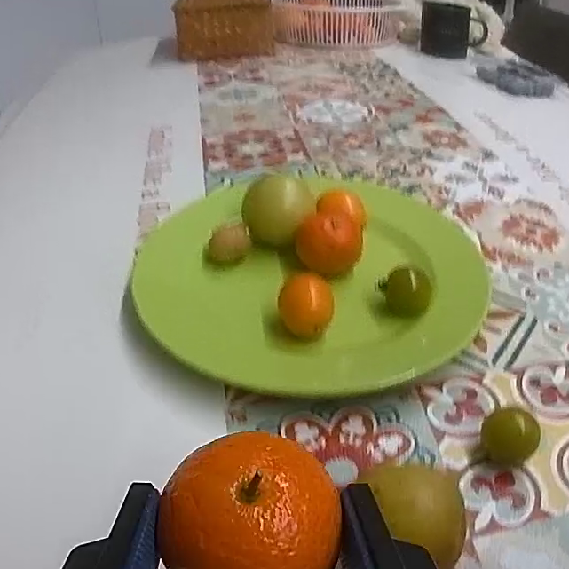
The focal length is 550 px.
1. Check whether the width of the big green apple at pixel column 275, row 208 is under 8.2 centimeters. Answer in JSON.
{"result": true}
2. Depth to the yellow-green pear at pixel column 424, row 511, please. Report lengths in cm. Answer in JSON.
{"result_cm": 18.2}
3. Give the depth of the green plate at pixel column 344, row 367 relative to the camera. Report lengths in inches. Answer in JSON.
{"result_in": 10.7}
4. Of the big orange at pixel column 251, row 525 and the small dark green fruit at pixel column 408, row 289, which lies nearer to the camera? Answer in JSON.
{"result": "big orange"}
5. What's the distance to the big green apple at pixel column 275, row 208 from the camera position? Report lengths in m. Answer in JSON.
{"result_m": 0.340}
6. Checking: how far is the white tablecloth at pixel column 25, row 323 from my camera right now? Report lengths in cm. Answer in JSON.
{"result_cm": 34.0}
